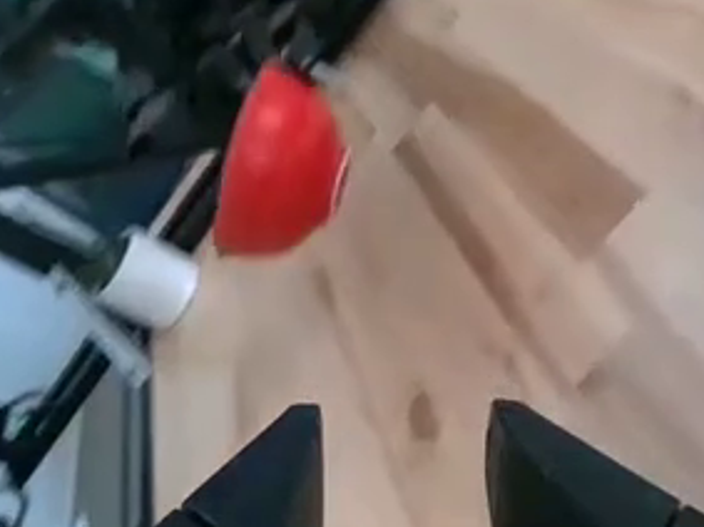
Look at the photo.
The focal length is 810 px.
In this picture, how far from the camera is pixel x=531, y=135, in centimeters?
45.5
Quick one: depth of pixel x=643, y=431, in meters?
0.302
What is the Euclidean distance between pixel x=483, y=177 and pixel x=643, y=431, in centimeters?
20.7
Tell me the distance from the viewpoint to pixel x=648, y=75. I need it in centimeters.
39.8
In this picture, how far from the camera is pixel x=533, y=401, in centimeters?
35.4
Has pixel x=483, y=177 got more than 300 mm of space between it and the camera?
yes
